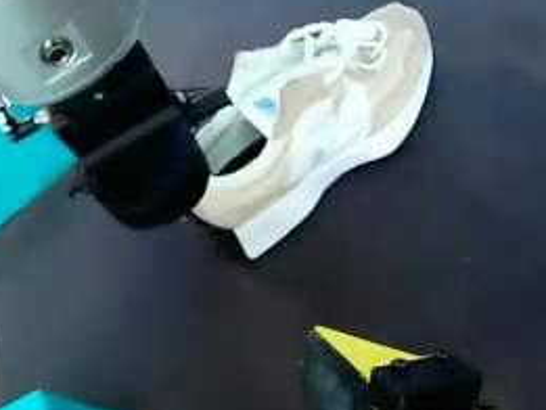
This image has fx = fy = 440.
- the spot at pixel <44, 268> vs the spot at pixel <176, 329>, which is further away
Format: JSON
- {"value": "spot at pixel <44, 268>"}
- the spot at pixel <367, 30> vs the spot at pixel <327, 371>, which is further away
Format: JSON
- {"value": "spot at pixel <367, 30>"}
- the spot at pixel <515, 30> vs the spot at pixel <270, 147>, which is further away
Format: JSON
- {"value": "spot at pixel <515, 30>"}
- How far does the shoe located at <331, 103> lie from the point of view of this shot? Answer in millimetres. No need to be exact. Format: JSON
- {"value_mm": 344}
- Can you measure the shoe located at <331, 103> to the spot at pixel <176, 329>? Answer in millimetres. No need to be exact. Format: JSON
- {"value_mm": 239}
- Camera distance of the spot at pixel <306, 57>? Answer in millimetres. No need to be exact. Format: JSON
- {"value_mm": 354}
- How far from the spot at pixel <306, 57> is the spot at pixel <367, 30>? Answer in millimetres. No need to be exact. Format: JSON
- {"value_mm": 63}
